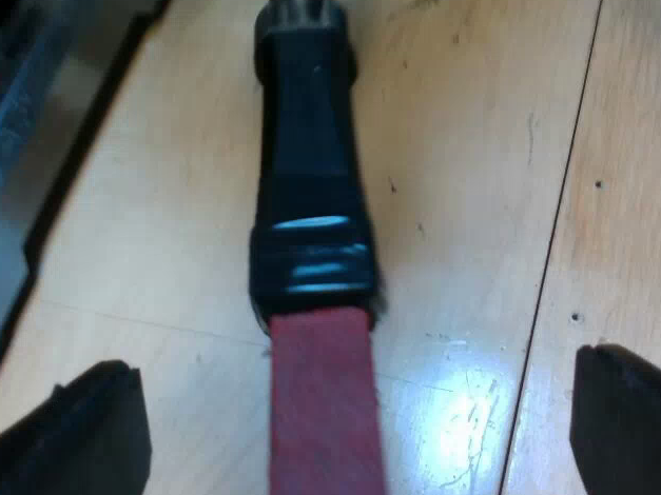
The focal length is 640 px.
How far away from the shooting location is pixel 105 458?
10.2cm

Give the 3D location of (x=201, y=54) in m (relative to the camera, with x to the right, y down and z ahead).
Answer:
(-0.076, -0.115, 0.387)

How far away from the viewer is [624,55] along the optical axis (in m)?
0.341

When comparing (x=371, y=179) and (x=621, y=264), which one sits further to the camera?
(x=371, y=179)

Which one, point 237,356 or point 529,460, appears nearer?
point 529,460

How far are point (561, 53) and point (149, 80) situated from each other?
234 millimetres

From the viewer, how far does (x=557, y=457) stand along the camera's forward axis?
26.6cm

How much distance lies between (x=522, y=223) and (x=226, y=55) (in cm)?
19.9

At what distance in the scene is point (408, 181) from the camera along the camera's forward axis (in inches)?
12.97

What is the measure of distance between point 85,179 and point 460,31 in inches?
8.87

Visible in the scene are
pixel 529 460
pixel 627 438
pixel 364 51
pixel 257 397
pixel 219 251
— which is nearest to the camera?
pixel 627 438

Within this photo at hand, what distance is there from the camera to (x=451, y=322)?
295mm

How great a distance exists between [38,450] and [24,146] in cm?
26.5

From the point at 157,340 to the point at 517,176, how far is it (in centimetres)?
19.6

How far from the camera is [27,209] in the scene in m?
0.322

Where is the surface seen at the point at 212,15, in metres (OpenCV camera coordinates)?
(-0.072, -0.142, 0.399)

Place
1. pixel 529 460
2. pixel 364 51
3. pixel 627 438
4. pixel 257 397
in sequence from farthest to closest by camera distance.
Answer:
pixel 364 51 → pixel 257 397 → pixel 529 460 → pixel 627 438

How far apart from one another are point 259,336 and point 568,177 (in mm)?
171

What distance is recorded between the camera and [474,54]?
35.6cm

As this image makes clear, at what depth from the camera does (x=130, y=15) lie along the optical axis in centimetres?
37.1

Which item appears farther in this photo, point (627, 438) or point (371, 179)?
point (371, 179)

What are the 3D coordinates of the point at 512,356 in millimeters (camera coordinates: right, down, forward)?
(82, 49, 285)

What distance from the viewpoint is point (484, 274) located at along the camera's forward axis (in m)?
0.303
